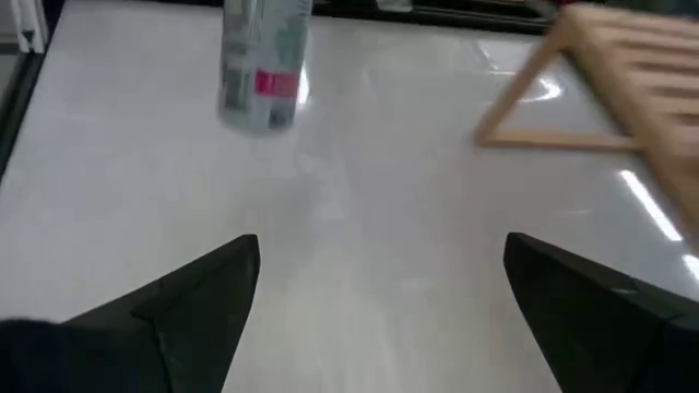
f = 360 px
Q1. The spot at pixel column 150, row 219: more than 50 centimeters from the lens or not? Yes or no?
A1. no

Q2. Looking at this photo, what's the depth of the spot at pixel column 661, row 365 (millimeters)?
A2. 60 millimeters.

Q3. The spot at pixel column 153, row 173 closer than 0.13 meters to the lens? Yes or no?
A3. no

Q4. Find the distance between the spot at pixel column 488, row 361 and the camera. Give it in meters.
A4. Depth: 0.299 meters.

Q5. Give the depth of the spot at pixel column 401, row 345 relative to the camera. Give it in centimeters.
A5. Around 29.1 centimeters.

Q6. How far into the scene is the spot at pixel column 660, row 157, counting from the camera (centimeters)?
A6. The spot at pixel column 660, row 157 sits about 23.0 centimeters away.

